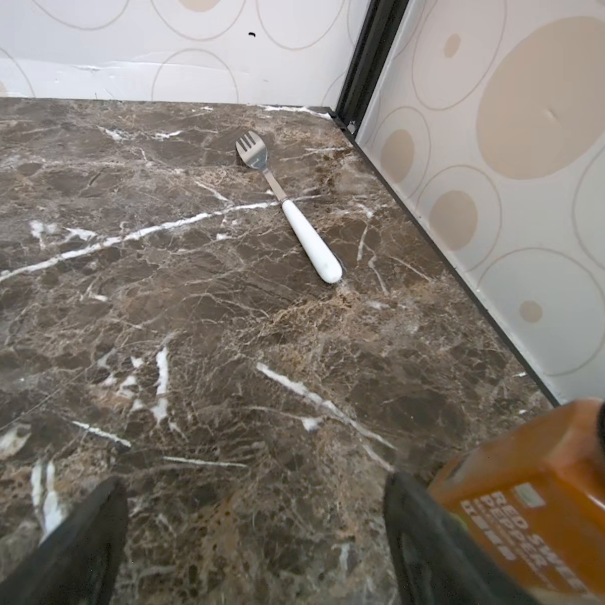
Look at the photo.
Is the fork near 288,208 left or right of the robot hand?
[A] right
[B] left
=> A
How far across, left or right, is the amber bottle near 590,488 from the jaws?
[A] left 9.6 centimeters
[B] right 9.6 centimeters
=> B
Does the TCP fall short of the fork near 288,208 after 30 centimeters along its heading?
[A] Yes
[B] No
=> B
